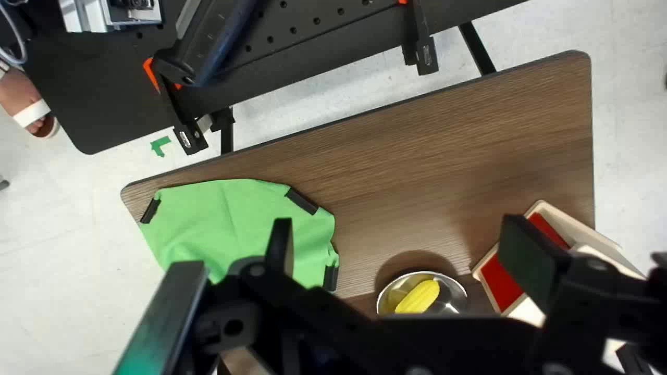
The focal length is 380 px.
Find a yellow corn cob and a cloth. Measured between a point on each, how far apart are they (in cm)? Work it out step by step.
Yellow corn cob: at (424, 292), depth ≈ 57.1 cm
Cloth: at (209, 225), depth ≈ 56.1 cm
Gap in the image plane ≈ 33.4 cm
Depth gap = 57.1 - 56.1 = 1.0 cm
Straight-line distance = sqrt(gap in the image plane^2 + depth gap^2) = sqrt(33.4^2 + 1.0^2) = 33.4 cm
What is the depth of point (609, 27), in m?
1.038
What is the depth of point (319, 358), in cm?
8.5
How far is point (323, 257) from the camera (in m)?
0.563
